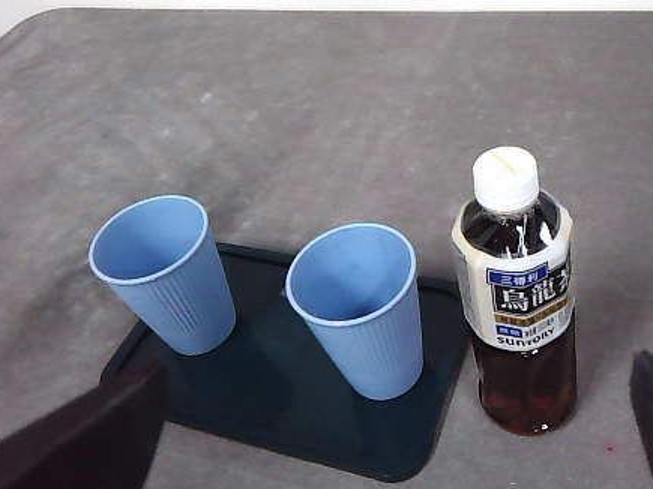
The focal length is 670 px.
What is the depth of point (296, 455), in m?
0.456
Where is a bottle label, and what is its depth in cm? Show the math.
Position in the image: (518, 299)
Edge pixels: (460, 282), (571, 277)
Size in the image = √((571 − 460)² + (282 − 277)²) = 111 px
Physical size ≈ 5.7 cm
Distance from the camera = focal length × physical size ÷ size in the image = 670 × 5.7 ÷ 111 = 34.4 cm
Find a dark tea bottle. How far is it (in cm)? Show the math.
Position in the image: (512, 231)
Edge pixels: (461, 292), (573, 289)
Size in the image = √((573 − 461)² + (292 − 289)²) = 112 px
Physical size ≈ 5.8 cm
Distance from the camera = focal length × physical size ÷ size in the image = 670 × 5.8 ÷ 112 = 34.7 cm
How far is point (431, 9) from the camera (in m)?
0.847
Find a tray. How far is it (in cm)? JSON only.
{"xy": [269, 389], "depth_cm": 49.5}
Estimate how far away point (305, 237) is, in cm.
60.5
